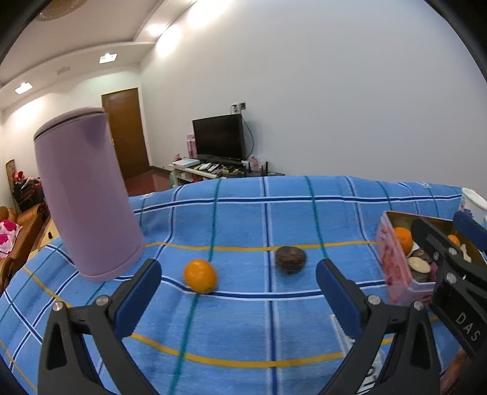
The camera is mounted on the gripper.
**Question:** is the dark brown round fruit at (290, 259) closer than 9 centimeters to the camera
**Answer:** No.

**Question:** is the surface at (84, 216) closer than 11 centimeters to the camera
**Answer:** No.

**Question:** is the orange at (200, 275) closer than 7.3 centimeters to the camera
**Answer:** No.

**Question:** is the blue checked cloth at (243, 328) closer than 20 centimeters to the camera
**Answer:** Yes.

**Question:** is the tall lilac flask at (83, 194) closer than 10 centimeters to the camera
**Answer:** No.

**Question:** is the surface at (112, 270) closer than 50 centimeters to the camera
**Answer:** Yes.

